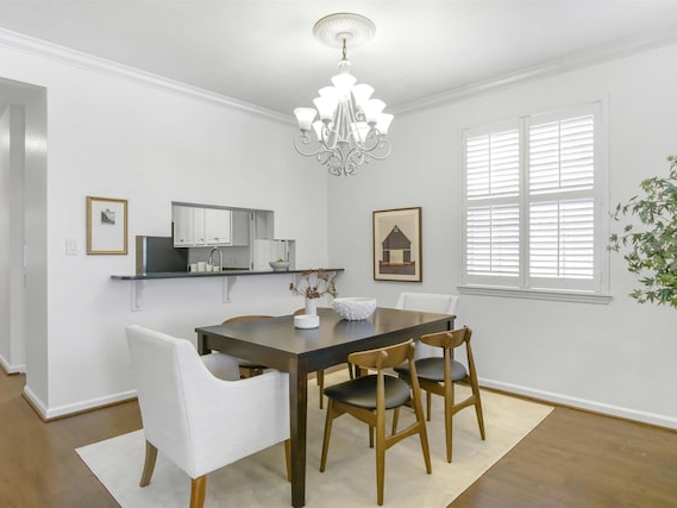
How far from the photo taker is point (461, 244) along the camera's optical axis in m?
3.97

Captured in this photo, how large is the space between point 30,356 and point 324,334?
107 inches

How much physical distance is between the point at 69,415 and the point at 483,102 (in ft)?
14.0

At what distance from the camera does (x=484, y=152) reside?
12.4 feet

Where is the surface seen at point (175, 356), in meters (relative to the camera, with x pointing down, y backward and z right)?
(0.42, -1.74, -0.66)

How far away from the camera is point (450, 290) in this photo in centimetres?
405

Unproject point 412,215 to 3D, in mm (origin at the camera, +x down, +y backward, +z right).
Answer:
(-389, -4307, 758)

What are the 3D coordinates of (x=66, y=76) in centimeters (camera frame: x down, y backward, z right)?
(-133, -320, -204)

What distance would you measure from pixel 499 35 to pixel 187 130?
2.72 meters

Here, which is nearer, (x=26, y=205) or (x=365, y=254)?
(x=26, y=205)

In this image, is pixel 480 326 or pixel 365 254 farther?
pixel 365 254

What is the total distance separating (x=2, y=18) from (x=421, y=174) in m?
3.42

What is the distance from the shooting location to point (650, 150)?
117 inches

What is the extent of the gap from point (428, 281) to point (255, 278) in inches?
70.4

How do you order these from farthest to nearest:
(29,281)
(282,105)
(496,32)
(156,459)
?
1. (282,105)
2. (29,281)
3. (496,32)
4. (156,459)

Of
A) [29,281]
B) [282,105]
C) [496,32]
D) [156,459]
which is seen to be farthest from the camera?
[282,105]

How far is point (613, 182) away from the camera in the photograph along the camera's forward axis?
3.11 meters

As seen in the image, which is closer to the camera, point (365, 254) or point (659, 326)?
point (659, 326)

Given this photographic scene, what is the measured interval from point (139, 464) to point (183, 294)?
1.64 meters

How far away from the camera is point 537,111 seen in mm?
3489

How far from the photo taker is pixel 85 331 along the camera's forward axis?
3284mm

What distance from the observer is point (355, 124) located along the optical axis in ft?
9.29

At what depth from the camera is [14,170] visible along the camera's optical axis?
4.25 meters
